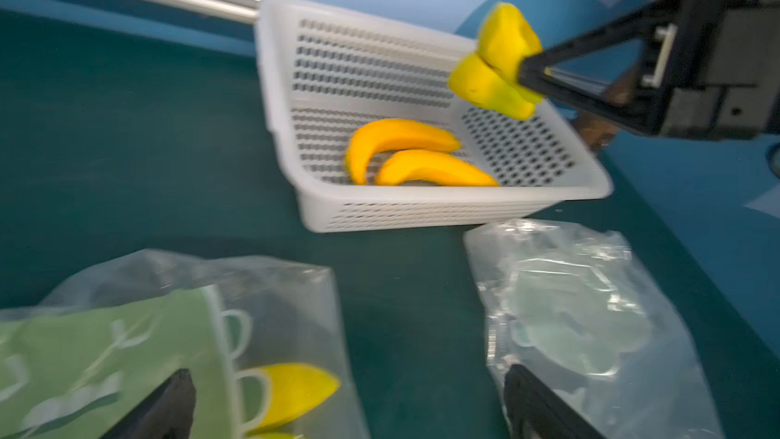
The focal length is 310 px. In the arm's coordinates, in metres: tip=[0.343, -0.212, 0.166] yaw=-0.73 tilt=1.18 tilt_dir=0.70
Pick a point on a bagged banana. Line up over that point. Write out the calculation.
Bagged banana: pixel (295, 393)
Spot straight below the gripper: (291, 408)
Gap right in the image ≈ 0.003 m
Gap up in the image ≈ 0.007 m
Image right, in the arm's axes = (cos(yaw), sin(yaw)) = (cos(-0.73), sin(-0.73)) = (0.745, -0.667)
Image up, in the arm's axes = (-sin(yaw), cos(yaw)) = (0.667, 0.745)
Move = gap right × image right + gap up × image up = 0.003 × (0.745, -0.667) + 0.007 × (0.667, 0.745) = (0.007, 0.003) m
Target = tip + move = (0.343, -0.212) + (0.007, 0.003) = (0.350, -0.209) m
Distance to move = √(0.007² + 0.003²) = 0.008 m
Lined up before the move (within 0.02 m)? 0.008 < 0.02, so yes
